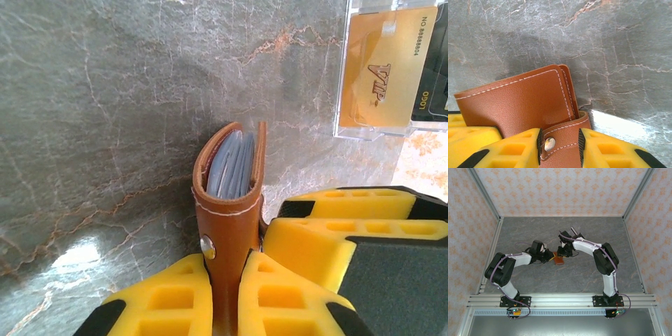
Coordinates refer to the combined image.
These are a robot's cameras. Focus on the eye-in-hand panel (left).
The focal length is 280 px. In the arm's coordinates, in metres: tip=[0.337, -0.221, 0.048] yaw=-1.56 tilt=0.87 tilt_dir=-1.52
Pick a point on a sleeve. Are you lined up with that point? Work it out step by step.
Sleeve: pixel (371, 132)
Going straight down, the gripper lands at: (157, 229)
Offset right in the image ≈ 0.206 m
Offset up in the image ≈ -0.001 m
Image right, in the arm's axes = (cos(yaw), sin(yaw)) = (cos(-1.56), sin(-1.56)) = (0.011, -1.000)
Image up, in the arm's axes = (-sin(yaw), cos(yaw)) = (1.000, 0.011)
Move = offset right × image right + offset up × image up = 0.206 × (0.011, -1.000) + (-0.001) × (1.000, 0.011) = (0.001, -0.206) m
Goal = tip + move = (0.337, -0.221) + (0.001, -0.206) = (0.338, -0.427) m
Length of the move = √(0.001² + (-0.206)²) = 0.206 m
Lined up (within 0.02 m)? 0.206 ≥ 0.02, so no
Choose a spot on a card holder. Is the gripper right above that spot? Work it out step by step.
Card holder: pixel (227, 210)
Going straight down, the gripper lands at: (157, 229)
Offset right in the image ≈ -0.012 m (measured parallel to the ground, though from here the point appears right of the landing spot)
Offset up in the image ≈ 0.035 m
Image right, in the arm's axes = (cos(yaw), sin(yaw)) = (cos(-1.56), sin(-1.56)) = (0.011, -1.000)
Image up, in the arm's axes = (-sin(yaw), cos(yaw)) = (1.000, 0.011)
Move = offset right × image right + offset up × image up = -0.012 × (0.011, -1.000) + 0.035 × (1.000, 0.011) = (0.035, 0.012) m
Goal = tip + move = (0.337, -0.221) + (0.035, 0.012) = (0.372, -0.209) m
Length of the move = √(0.035² + 0.012²) = 0.037 m
Lined up (within 0.02 m)? 0.037 ≥ 0.02, so no
